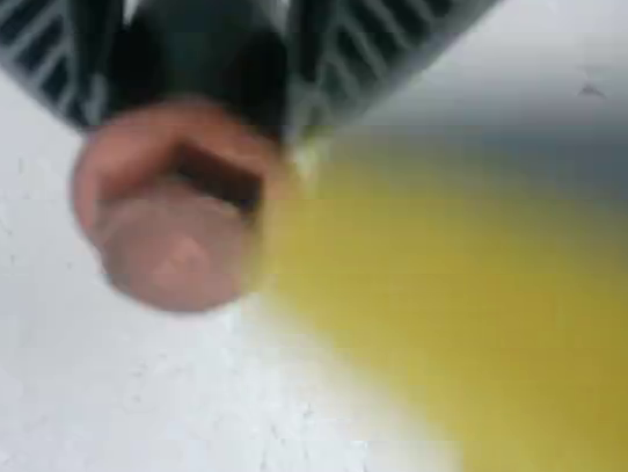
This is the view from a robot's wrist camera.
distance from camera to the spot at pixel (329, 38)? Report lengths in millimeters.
I'd estimate 99 millimeters.
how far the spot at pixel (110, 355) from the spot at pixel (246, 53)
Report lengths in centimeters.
Roughly 17.9 centimeters in a straight line.
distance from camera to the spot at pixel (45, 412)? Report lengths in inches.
The camera is 9.0 inches from the spot at pixel (45, 412).
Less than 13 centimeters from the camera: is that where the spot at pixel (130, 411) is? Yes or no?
no
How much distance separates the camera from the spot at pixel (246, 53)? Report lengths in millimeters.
I'd estimate 114 millimeters.
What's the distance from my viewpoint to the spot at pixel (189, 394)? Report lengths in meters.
Around 0.233 meters.
